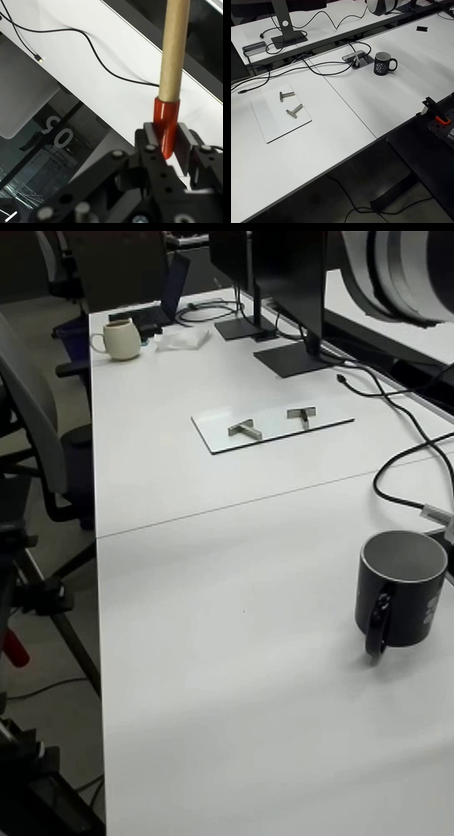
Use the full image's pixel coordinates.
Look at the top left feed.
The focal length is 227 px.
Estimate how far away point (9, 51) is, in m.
1.450
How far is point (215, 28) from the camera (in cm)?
122.0
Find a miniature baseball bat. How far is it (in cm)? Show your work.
Location: (170, 74)
Edges: (160, 77), (181, 80)
Span in pixels = √((181 - 160)² + (80 - 77)²) = 21 px
Actual span ≈ 1.4 cm
Distance = focal length · actual span / span in pixels = 227 · 1.4 / 21 = 15.1 cm
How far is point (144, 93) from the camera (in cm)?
69.6
